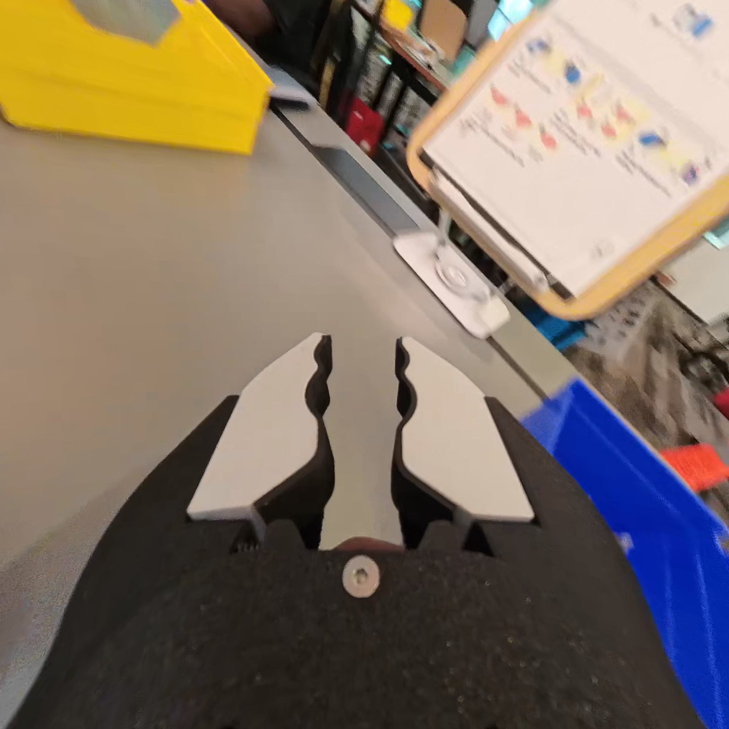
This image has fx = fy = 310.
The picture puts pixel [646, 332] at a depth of 135 inches.
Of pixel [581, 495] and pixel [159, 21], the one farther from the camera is pixel [159, 21].
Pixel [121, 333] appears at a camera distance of 10 inches.
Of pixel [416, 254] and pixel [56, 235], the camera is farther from pixel [416, 254].
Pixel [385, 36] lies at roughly 82 inches from the camera.
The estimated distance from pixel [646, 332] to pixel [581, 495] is 181 inches.
